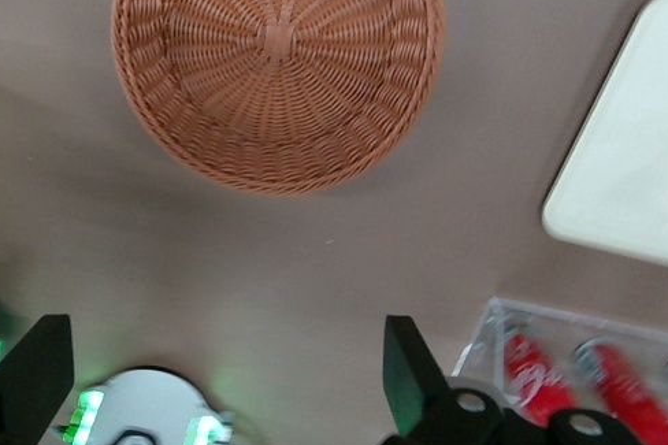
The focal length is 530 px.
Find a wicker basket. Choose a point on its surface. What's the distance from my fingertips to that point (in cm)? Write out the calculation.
Where the fingertips would meet: at (232, 323), depth ≈ 16.3 cm
Wicker basket: at (278, 15), depth ≈ 50.4 cm
Forward = object depth − fingertip depth = 50.4 − 16.3 = 34.1 cm
Right of the fingertips ≈ 1.8 cm
Down from the fingertips ≈ -18.3 cm
Total distance = √(forward² + right² + down²) = √(34.1² + 1.8² + (-18.3)²) = 38.7 cm
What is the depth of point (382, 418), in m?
0.709
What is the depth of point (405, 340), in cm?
13.0
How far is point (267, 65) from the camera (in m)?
0.520
